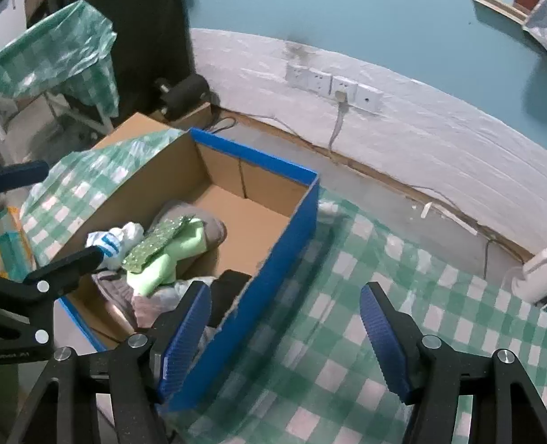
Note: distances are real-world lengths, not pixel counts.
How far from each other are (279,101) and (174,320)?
1.02 meters

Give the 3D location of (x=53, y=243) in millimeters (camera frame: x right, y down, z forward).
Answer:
(-422, 42, 406)

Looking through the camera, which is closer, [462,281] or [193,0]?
[462,281]

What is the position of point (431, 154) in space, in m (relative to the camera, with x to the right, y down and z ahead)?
(0.502, -0.215, 0.757)

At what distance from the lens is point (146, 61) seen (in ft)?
2.85

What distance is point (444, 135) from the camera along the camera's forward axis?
2.244ft

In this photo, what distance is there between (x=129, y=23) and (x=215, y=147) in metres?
0.77

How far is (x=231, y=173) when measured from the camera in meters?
0.42

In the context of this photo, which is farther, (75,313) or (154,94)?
(154,94)

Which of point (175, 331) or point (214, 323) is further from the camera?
point (214, 323)

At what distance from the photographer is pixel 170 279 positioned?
311 mm

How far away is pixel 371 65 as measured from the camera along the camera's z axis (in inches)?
26.47

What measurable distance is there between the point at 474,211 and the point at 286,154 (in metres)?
0.74

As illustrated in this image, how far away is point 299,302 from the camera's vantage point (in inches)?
13.20

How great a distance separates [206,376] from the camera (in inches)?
9.74

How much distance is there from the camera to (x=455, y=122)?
0.63 m

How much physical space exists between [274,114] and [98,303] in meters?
0.93

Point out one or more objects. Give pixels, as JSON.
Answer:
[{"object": "counter", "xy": [365, 330]}]
